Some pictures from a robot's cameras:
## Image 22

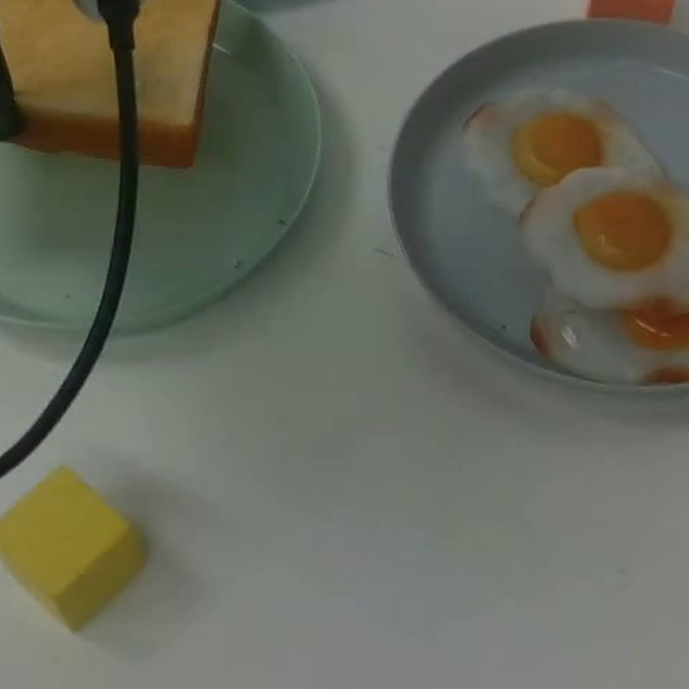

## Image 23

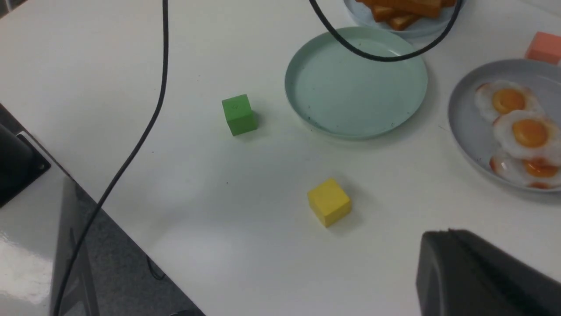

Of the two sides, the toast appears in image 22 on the left.
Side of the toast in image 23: right.
